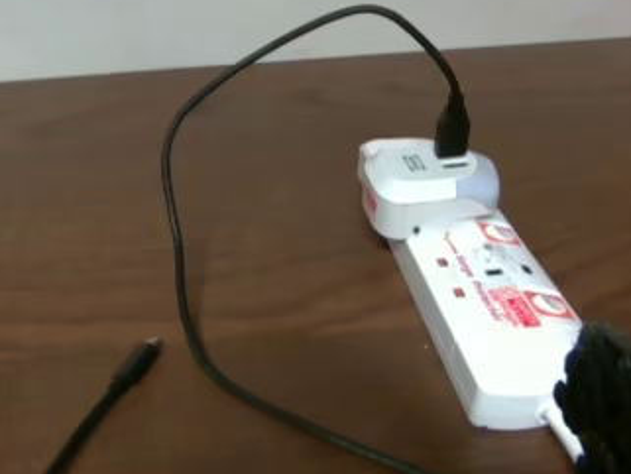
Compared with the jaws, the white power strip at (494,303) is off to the right.
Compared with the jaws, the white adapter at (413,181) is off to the right.
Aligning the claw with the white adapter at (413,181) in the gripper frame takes 9.5 cm to the right and 7.7 cm down.
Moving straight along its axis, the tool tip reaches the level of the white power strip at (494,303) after 17.3 cm.
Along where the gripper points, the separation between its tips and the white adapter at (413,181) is 23.1 cm.
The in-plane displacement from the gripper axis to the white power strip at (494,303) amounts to 12.3 cm to the right and 11.2 cm down.
